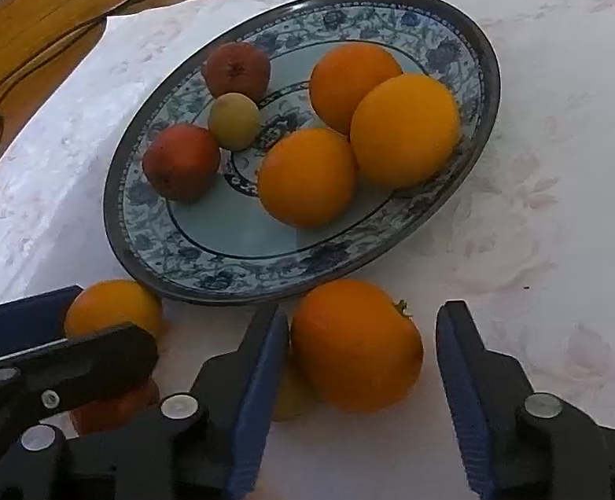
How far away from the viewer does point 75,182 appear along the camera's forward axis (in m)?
0.261

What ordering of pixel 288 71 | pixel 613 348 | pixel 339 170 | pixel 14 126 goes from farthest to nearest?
1. pixel 14 126
2. pixel 288 71
3. pixel 339 170
4. pixel 613 348

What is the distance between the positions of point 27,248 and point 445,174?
23.0 centimetres

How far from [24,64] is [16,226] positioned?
0.309 meters

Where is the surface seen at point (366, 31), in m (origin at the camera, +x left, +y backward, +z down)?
(-0.027, -0.218, -0.106)

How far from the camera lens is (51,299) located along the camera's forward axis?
16.8 centimetres

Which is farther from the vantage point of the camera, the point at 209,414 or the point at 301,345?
the point at 301,345

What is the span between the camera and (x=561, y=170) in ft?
0.481

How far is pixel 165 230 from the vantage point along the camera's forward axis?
195 millimetres

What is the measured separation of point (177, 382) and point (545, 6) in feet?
0.763

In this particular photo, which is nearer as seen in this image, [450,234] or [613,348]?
[613,348]

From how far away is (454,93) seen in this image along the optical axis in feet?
0.567

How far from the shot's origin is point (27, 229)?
0.258 m

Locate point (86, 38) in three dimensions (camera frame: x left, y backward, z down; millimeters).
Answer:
(243, -443, -215)

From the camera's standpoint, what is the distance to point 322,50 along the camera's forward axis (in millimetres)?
225

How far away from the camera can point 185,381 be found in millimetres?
161

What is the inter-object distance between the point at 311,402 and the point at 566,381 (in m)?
0.071

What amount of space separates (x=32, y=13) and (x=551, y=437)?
59.2 cm

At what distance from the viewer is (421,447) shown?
12.2 cm

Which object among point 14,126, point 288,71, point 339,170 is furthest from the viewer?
point 14,126

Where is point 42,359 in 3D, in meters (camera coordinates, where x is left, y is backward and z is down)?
(0.072, -0.116, 0.031)

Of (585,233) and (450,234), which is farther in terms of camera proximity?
(450,234)

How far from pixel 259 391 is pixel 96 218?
176mm
